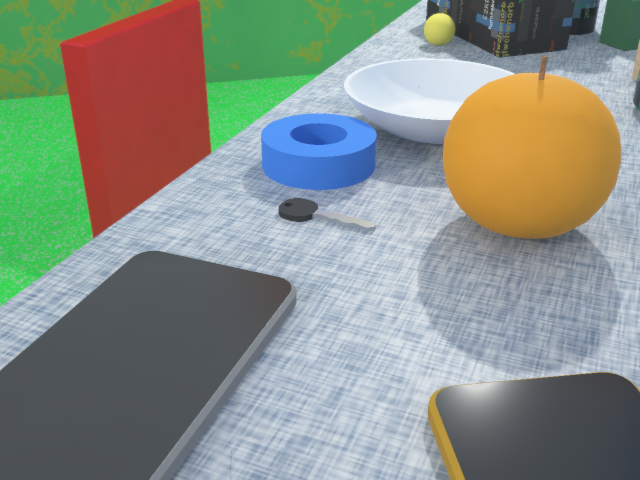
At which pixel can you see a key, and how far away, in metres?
(312,211), 0.369 metres

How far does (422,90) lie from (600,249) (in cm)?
20.2

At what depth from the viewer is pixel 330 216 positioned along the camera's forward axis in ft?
1.199

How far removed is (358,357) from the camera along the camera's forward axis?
10.86 inches

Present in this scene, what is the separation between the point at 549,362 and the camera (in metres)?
0.274

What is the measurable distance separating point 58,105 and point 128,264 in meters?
2.896

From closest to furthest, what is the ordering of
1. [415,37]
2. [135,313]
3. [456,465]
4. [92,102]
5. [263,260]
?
[456,465] < [135,313] < [263,260] < [415,37] < [92,102]

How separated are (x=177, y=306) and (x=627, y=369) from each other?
6.65 inches

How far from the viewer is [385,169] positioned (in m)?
0.420

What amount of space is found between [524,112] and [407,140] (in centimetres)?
14.9

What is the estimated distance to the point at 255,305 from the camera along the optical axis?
290mm

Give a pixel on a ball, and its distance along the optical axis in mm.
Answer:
(439, 29), 621 mm

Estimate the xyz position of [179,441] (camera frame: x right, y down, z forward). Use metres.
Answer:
(-0.043, 0.062, 0.228)

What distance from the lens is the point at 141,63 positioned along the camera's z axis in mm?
1648

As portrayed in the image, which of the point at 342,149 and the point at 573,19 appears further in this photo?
the point at 573,19

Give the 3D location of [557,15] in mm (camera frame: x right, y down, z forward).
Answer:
(193, -182, 607)

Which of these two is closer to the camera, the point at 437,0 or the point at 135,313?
the point at 135,313

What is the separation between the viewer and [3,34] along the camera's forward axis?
9.604 ft

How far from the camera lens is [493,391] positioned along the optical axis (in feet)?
0.813
